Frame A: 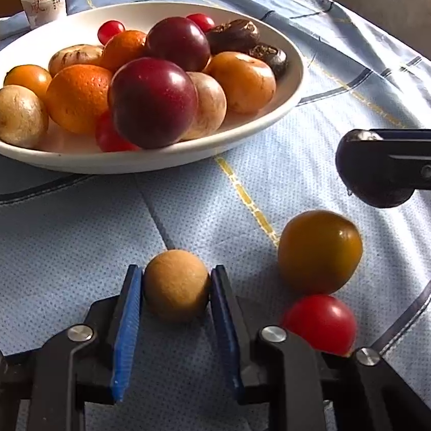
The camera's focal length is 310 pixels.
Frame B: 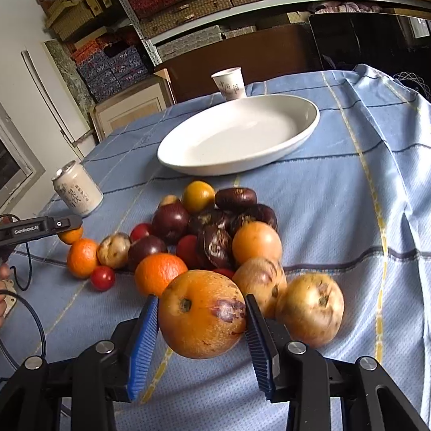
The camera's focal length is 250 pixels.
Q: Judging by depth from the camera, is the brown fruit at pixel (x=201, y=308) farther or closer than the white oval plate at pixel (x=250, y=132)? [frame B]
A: closer
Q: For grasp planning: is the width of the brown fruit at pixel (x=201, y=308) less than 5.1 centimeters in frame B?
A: yes
